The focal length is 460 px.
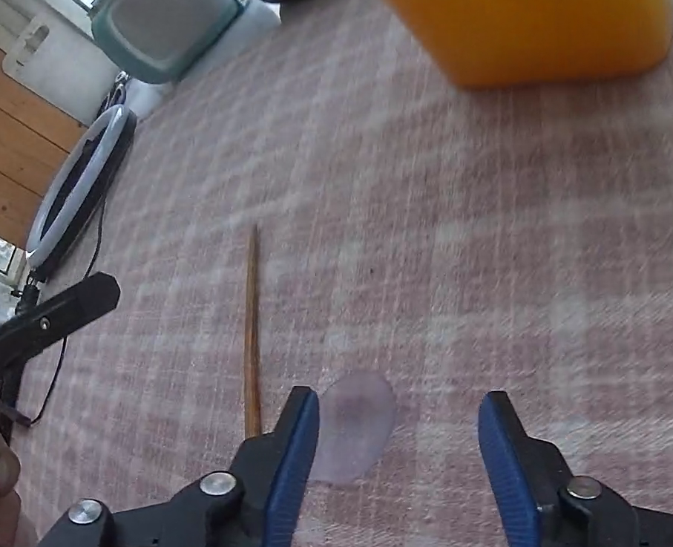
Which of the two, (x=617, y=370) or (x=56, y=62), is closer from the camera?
(x=617, y=370)

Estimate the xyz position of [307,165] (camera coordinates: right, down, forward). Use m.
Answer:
(-0.017, -0.061, 0.253)

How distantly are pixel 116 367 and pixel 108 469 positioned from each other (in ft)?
0.245

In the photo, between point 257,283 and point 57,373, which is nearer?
point 257,283

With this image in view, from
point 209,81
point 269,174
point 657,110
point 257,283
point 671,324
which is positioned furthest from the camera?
point 209,81

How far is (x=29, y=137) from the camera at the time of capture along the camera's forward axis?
60.7cm

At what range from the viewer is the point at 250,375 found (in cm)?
21.3

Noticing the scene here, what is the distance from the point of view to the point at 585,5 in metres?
0.126

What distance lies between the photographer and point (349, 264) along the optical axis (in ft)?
0.666

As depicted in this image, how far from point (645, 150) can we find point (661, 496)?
0.395ft

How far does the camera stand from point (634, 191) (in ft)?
0.439

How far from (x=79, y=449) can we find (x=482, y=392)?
0.320 metres

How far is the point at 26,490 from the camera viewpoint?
36.2 centimetres

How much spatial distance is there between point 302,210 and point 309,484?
0.136m

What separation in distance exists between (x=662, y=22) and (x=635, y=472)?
6.56 inches

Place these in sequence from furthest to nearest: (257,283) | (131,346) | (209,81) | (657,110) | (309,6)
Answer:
(209,81) → (309,6) → (131,346) → (257,283) → (657,110)

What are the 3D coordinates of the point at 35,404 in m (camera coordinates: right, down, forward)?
(-0.334, 0.139, 0.408)

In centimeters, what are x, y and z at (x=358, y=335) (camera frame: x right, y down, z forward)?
(0.9, 2.5, 18.4)

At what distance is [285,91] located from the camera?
0.311 m

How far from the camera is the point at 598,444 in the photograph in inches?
4.40

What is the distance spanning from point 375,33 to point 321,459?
10.17 inches

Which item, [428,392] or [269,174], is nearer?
[428,392]

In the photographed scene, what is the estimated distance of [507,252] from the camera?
0.157m
